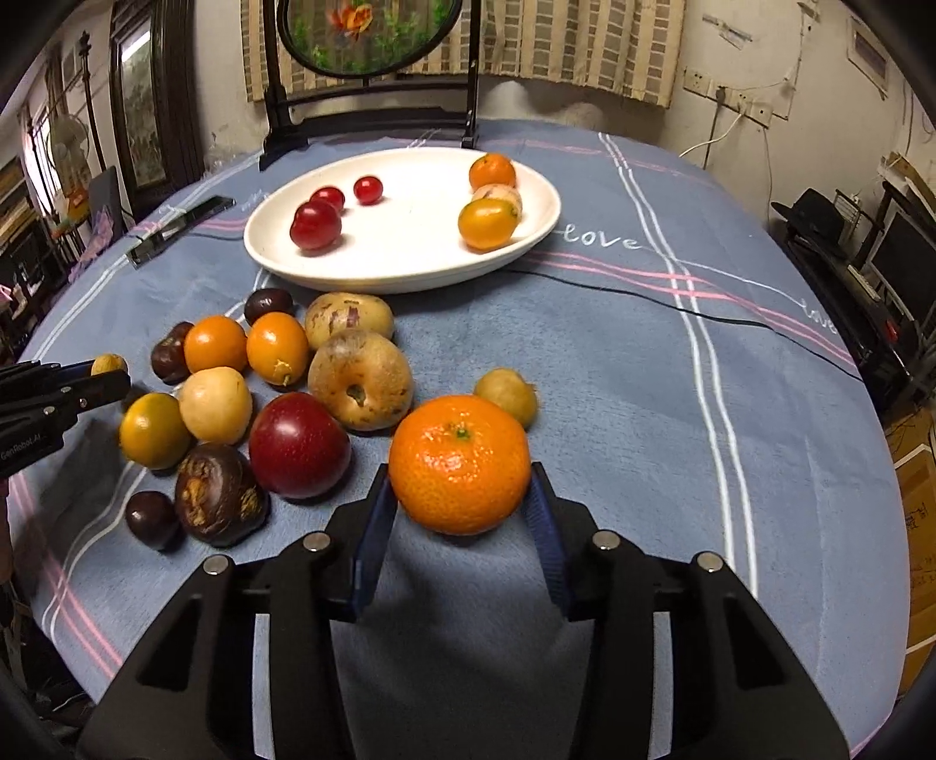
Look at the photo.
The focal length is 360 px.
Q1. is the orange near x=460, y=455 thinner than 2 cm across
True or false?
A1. False

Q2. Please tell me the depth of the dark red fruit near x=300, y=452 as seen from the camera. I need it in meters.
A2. It's about 0.117 m away.

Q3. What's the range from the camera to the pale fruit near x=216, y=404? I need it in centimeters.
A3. That's 13.2 cm.

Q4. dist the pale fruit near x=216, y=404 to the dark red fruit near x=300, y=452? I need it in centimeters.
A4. Straight line: 5.6 cm.

